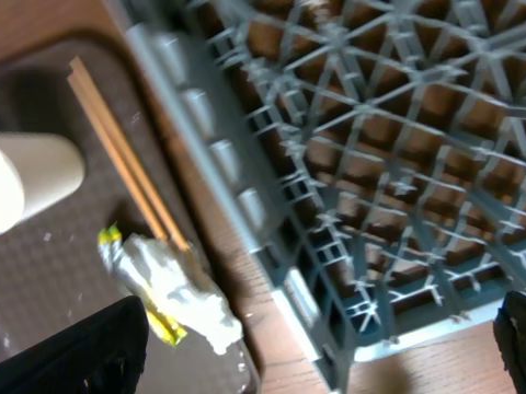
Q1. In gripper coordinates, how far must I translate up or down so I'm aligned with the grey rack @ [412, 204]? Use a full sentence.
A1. The up/down move of the end effector in its own frame that lines it up with the grey rack @ [412, 204] is 2.8 inches down.

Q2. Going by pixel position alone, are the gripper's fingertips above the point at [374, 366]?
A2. Yes.

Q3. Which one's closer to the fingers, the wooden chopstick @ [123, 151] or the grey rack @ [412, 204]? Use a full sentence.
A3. Between the wooden chopstick @ [123, 151] and the grey rack @ [412, 204], the closer to the fingers is the grey rack.

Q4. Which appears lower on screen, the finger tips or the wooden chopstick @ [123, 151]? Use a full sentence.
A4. In the picture, the finger tips appear lower than the wooden chopstick @ [123, 151].

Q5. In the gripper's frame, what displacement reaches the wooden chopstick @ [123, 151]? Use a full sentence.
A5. The fingertips will meet the wooden chopstick @ [123, 151] after a gripper-frame move of 7.1 inches left, 1.1 inches down and 9.6 inches forward.

